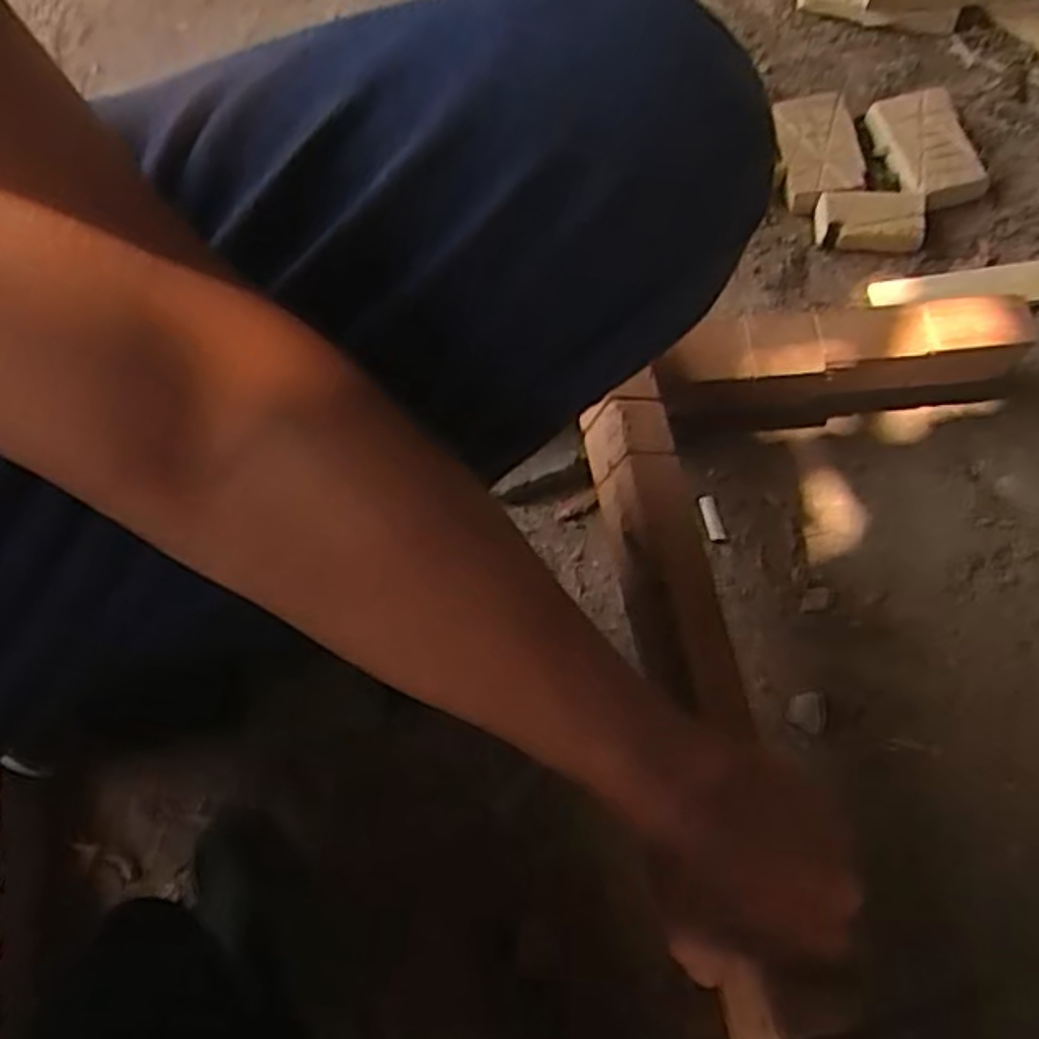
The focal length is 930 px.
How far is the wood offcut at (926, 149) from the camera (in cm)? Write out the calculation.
Endpoints: (898, 95), (953, 206)
Actual size ≈ 9.1 cm
Apparent size = √((953 - 898)² + (206 - 95)²) = 124 px
Depth = focal length · actual size / apparent size = 930 · 9.1 / 124 = 68.2 cm
